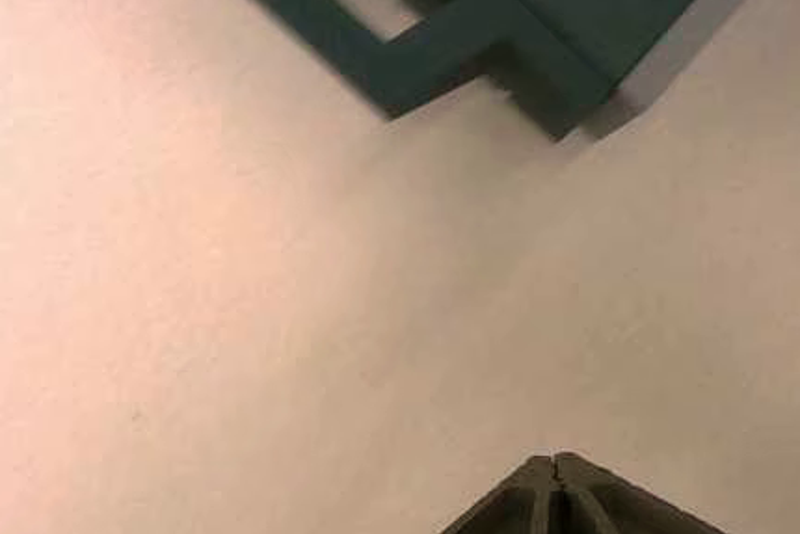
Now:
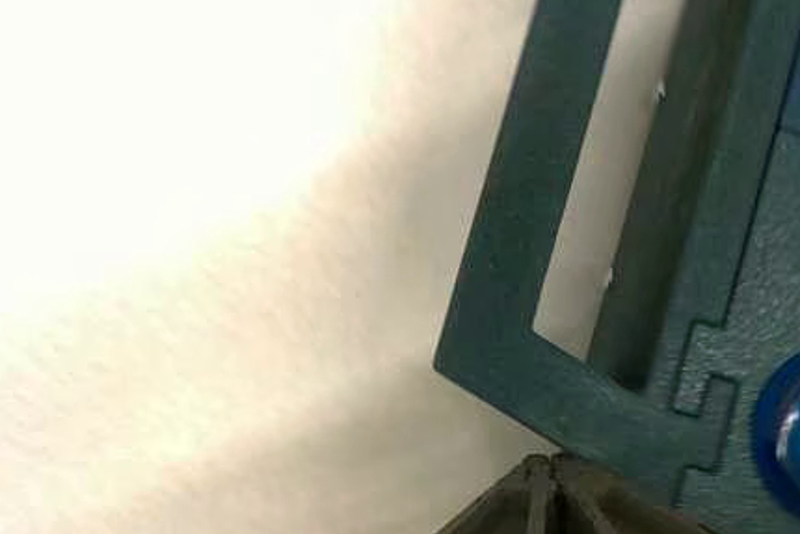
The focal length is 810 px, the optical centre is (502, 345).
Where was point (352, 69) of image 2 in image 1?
out of view
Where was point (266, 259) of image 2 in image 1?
out of view
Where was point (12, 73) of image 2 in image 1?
out of view
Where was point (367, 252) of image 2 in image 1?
out of view
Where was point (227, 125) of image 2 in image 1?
out of view
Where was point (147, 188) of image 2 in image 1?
out of view
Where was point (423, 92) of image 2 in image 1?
out of view
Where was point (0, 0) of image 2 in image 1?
out of view
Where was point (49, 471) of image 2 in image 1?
out of view
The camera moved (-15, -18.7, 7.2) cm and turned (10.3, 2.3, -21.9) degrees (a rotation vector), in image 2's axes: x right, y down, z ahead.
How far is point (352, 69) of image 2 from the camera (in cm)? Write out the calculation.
In image 1: out of view, so can't triangulate
Estimated depth ≈ 22.8 cm
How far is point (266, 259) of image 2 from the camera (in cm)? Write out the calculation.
In image 1: out of view, so can't triangulate
Estimated depth ≈ 22.4 cm
